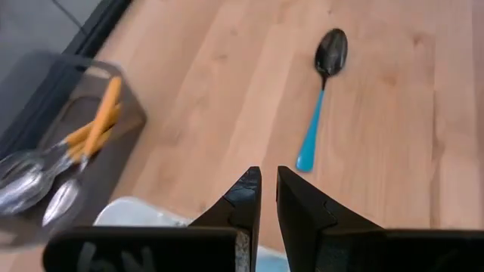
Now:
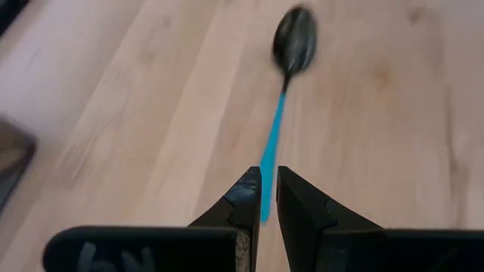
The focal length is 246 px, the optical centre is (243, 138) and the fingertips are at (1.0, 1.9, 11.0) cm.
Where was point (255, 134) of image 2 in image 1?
[301, 120]
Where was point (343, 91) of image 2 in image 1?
[363, 91]
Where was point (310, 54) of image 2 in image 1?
[342, 63]
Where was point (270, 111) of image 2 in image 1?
[312, 102]
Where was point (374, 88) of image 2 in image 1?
[385, 90]
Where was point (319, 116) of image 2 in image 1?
[346, 108]
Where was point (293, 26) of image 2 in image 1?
[331, 42]
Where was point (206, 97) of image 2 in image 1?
[267, 90]
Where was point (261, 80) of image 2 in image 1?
[306, 80]
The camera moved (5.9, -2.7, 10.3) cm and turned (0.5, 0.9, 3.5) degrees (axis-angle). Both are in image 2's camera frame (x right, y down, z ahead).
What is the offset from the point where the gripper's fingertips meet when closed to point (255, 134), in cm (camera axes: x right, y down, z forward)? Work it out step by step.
In image 1: (301, 120)
Lens distortion: small
With the camera's turn undone = (301, 120) rotated by (-0.5, -0.9, -3.5) degrees = (296, 119)
Parallax in x = 296 − 255 = 41 px
Pixels from centre = 296 − 243 = 53 px
Depth = (focal length × move right − pixels from centre × move ahead) ÷ parallax = (246 × 5.9 − 53 × 10.3) ÷ 41 = (1451.4 − 545.9) ÷ 41 = 905.5 ÷ 41 = 22.1 cm
Right of the camera = (x − centre x) × depth ÷ focal length = (255 − 243) × 22.1 ÷ 246 = 1.1 cm
Down from the camera = (y − centre y) × depth ÷ focal length = (134 − 138) × 22.1 ÷ 246 = -0.4 cm
From the fingertips = (right, down, depth) − fingertips = (1.1, -0.4, 22.1) − (1.0, 1.9, 11.0) = (0.1, -2.3, 11.1) cm
Would closing now pinch that exact spot? no
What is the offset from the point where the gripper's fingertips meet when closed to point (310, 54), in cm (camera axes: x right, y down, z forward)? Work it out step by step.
In image 1: (342, 63)
Lens distortion: small
With the camera's turn undone = (342, 63) rotated by (-0.5, -0.9, -3.5) degrees = (333, 60)
Parallax in x = 333 − 310 = 23 px
Pixels from centre = 333 − 243 = 90 px
Depth = (focal length × move right − pixels from centre × move ahead) ÷ parallax = (246 × 5.9 − 90 × 10.3) ÷ 23 = (1451.4 − 927) ÷ 23 = 524.4 ÷ 23 = 22.8 cm
Right of the camera = (x − centre x) × depth ÷ focal length = (310 − 243) × 22.8 ÷ 246 = 6.2 cm
Down from the camera = (y − centre y) × depth ÷ focal length = (54 − 138) × 22.8 ÷ 246 = -7.8 cm
From the fingertips = (right, down, depth) − fingertips = (6.2, -7.8, 22.8) − (1.0, 1.9, 11.0) = (5.2, -9.7, 11.8) cm
Would closing now pinch that exact spot? no
